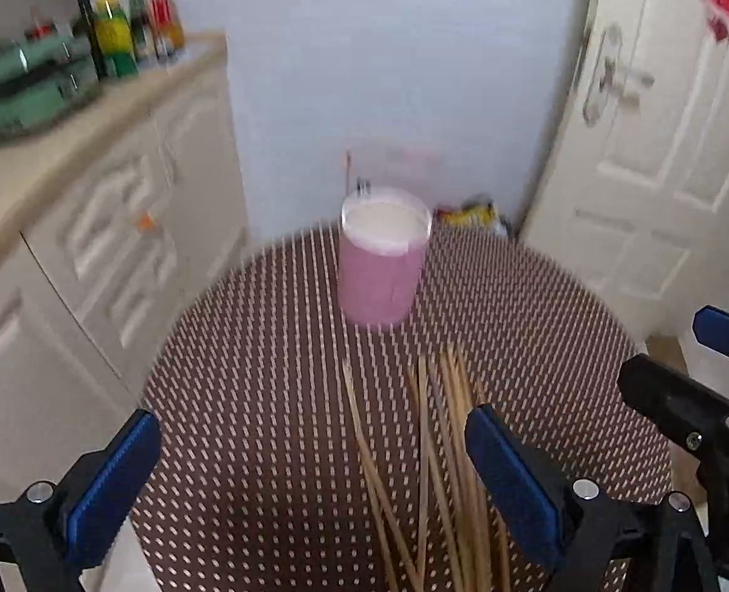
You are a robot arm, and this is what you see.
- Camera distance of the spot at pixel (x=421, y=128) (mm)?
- ~1085 mm
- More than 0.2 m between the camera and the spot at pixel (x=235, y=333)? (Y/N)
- Y
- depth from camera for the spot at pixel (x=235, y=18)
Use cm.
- ~84.9 cm
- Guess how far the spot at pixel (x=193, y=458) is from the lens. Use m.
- ~0.294 m
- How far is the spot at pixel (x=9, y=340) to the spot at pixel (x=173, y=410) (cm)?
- ~38.1 cm
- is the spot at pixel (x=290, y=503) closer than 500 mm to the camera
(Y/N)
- Y
